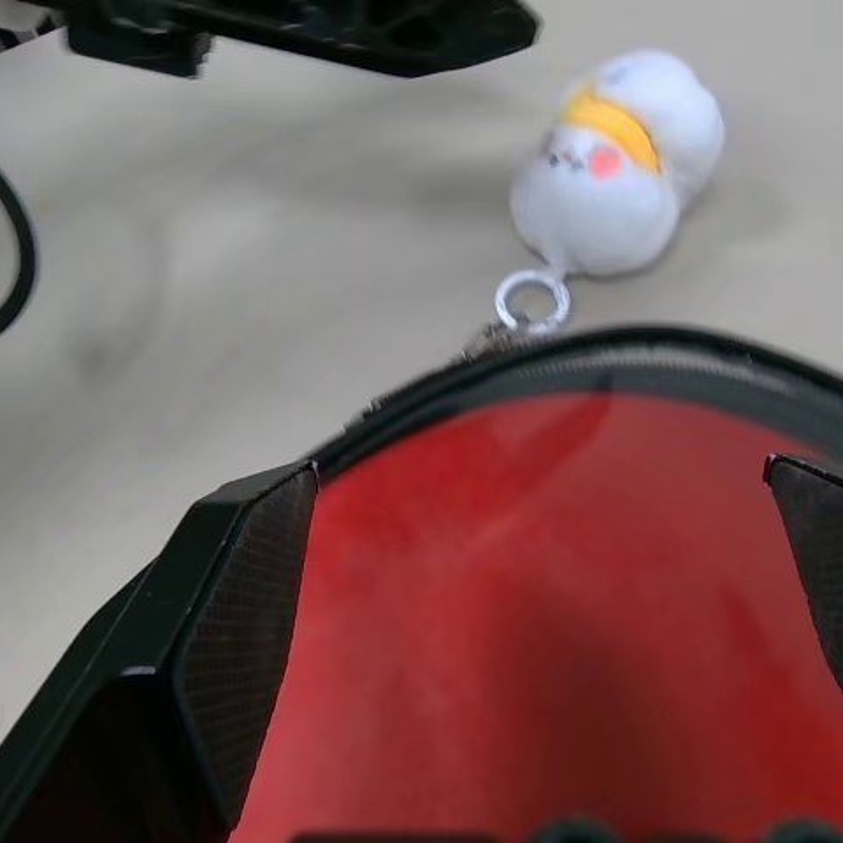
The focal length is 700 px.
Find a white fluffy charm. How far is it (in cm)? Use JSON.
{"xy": [629, 150], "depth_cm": 20.1}
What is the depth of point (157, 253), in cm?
27.0
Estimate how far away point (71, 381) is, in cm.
23.2
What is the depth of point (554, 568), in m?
0.146
